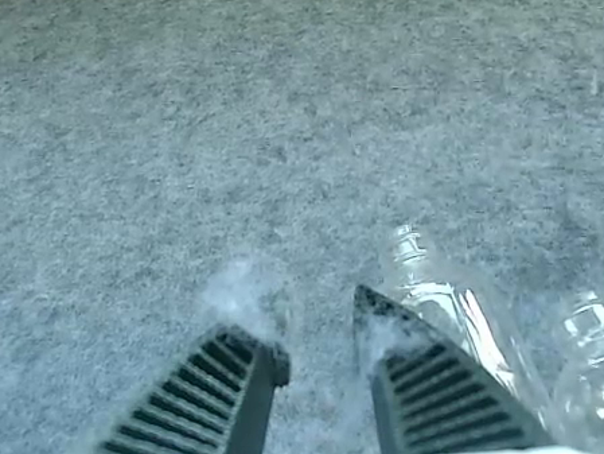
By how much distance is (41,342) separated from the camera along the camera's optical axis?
217mm

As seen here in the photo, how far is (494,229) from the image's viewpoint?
0.217 meters

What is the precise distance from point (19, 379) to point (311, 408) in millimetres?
100

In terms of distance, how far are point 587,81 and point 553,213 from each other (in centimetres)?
7.3

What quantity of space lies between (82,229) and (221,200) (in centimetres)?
5.6

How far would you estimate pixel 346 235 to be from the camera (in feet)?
0.735

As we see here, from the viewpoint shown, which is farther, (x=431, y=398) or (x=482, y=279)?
(x=482, y=279)

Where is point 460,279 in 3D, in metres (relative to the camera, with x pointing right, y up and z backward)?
(0.054, -0.018, -0.207)

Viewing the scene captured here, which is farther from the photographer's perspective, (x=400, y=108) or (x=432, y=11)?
(x=432, y=11)

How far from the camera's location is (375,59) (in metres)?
0.278

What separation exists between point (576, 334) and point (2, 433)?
18.5cm

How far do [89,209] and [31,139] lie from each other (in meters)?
0.057

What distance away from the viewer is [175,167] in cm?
25.6

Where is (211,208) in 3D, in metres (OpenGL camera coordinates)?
(-0.036, 0.007, -0.241)

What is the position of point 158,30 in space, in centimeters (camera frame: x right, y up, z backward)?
(-7.4, 10.2, -31.4)

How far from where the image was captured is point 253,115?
0.268 m

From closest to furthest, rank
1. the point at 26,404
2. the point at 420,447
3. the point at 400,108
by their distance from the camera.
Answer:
the point at 420,447, the point at 26,404, the point at 400,108

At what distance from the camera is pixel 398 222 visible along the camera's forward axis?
0.735 ft

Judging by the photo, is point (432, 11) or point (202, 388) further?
point (432, 11)

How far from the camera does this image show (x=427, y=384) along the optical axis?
0.331 ft

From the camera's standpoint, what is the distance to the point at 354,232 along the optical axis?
0.736ft

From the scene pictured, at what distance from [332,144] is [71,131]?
120 mm

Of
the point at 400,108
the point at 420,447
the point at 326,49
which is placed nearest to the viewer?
the point at 420,447
